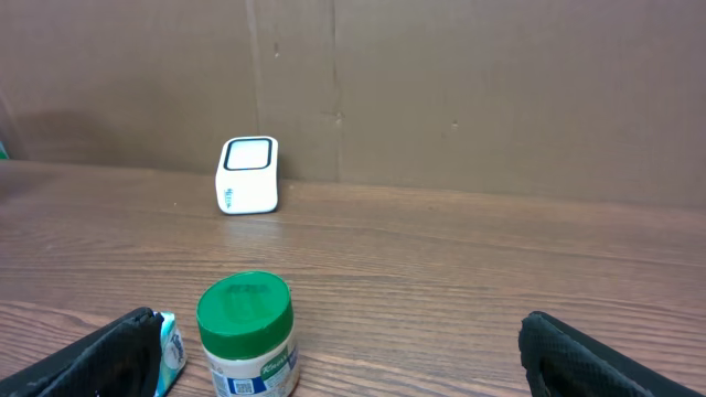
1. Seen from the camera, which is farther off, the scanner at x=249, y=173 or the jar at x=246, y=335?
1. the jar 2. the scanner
2.
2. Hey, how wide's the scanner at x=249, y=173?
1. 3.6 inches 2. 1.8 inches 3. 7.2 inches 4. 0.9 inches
1.
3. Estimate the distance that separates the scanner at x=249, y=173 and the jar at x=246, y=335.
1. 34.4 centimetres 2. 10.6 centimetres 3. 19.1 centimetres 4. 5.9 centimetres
1.
